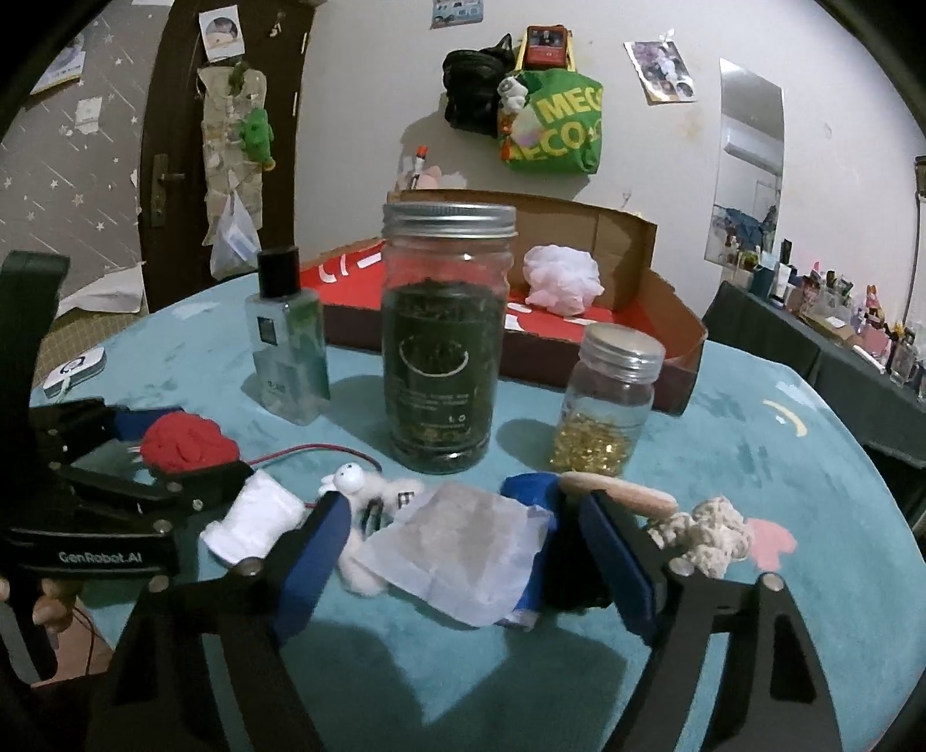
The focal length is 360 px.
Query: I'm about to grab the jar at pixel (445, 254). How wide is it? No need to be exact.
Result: 0.05m
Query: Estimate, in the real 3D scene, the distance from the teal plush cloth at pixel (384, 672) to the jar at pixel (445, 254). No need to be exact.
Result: 0.15m
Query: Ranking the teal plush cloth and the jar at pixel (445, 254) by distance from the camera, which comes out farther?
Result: the jar
